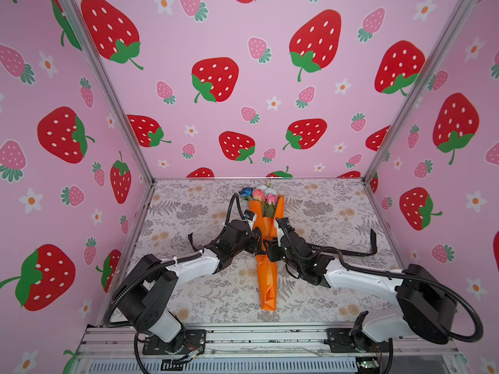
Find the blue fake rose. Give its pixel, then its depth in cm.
(247, 191), 111.9 cm
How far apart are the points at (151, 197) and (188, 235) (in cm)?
33.2
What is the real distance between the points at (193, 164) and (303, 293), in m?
0.806
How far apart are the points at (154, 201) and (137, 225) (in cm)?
14.3
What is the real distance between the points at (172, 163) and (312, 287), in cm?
90.2
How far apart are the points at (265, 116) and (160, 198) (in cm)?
65.3
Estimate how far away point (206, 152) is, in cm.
115.8
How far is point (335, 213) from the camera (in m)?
1.102
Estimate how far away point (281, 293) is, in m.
0.858
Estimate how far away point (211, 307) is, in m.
0.828
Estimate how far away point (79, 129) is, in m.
0.759
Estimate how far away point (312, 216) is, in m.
1.090
